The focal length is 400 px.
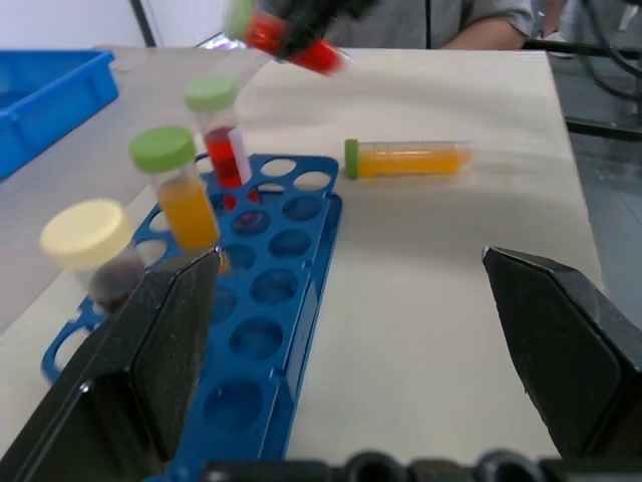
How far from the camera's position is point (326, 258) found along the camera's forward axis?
28.7cm

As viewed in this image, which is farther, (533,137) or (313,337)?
(533,137)

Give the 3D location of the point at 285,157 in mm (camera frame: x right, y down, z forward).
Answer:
(-26, -66, 316)

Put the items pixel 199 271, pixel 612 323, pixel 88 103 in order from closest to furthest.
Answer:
pixel 612 323 < pixel 199 271 < pixel 88 103

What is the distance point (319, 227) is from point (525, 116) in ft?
0.965

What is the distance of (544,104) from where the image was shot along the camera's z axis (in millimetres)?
426

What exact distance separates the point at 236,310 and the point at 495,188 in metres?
0.241

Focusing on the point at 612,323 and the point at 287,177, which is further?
the point at 287,177

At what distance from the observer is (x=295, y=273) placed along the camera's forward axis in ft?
0.748

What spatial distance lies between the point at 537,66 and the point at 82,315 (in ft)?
1.862

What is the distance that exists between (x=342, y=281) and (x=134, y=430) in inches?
8.73

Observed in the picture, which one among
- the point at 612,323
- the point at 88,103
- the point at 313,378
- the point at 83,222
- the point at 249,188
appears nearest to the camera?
the point at 612,323

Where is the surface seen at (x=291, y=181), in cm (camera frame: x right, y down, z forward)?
(-2.0, -4.4, 29.4)

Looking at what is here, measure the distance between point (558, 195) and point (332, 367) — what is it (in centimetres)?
23.3

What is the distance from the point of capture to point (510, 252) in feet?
0.301

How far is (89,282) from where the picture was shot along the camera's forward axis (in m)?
0.170

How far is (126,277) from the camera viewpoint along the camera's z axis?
0.183m

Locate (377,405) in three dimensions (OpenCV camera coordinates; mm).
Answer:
(32, 89, 212)

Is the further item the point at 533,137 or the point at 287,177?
the point at 533,137

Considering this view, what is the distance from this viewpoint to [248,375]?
18.5 cm

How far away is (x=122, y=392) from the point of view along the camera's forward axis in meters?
0.059

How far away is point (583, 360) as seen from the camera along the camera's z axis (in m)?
0.066

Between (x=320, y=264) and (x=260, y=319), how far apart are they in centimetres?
7.9
